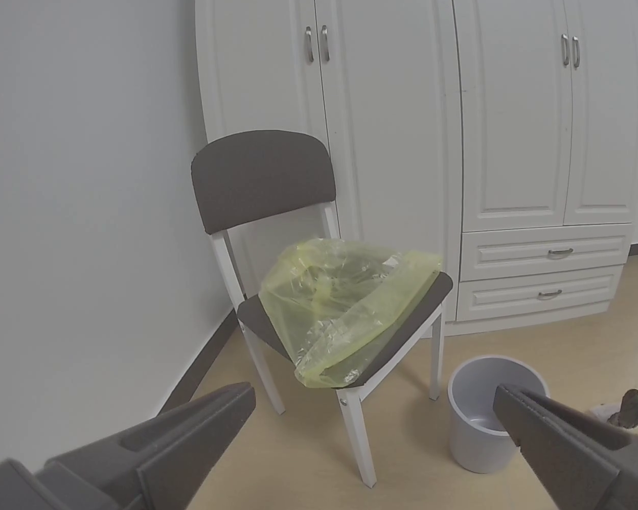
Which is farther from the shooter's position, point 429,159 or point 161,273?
point 161,273

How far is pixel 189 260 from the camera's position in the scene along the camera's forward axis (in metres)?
1.040

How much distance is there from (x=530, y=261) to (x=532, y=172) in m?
0.319

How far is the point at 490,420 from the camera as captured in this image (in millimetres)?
561

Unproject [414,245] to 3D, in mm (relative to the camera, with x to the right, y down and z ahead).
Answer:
(309, -33, 822)

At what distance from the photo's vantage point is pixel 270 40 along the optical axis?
0.662 metres

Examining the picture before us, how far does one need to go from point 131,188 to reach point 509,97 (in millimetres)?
1194

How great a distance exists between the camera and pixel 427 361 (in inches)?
33.73

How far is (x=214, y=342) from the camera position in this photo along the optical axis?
1110 millimetres

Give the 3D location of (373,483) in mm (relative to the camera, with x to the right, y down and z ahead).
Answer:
(107, 557, 508)

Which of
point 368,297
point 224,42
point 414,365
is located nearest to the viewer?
point 368,297

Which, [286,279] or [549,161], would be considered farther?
[549,161]

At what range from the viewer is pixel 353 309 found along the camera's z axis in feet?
1.376

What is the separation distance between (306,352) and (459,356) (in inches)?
29.35

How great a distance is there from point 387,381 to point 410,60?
3.292 ft

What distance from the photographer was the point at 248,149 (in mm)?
589

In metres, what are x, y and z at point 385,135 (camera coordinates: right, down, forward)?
(0.183, -0.350, 0.711)

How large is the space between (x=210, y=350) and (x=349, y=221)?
793 mm

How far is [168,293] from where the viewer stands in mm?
907

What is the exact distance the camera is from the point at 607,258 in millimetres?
661

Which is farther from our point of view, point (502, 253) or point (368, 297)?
point (502, 253)

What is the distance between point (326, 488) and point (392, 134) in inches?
38.31

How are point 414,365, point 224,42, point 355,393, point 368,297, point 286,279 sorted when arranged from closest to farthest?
1. point 355,393
2. point 368,297
3. point 286,279
4. point 224,42
5. point 414,365
